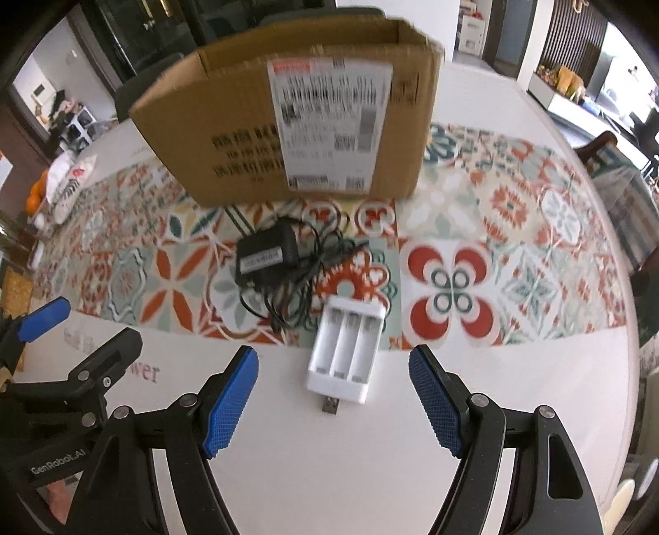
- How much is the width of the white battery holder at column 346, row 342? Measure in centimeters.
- ~4.7 centimeters.
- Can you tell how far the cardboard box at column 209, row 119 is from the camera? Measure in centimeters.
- ~14.1 centimeters.
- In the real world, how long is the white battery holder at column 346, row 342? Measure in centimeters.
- ~7.5 centimeters.
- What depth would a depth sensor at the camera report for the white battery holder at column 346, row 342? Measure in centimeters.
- ~19.1 centimeters.
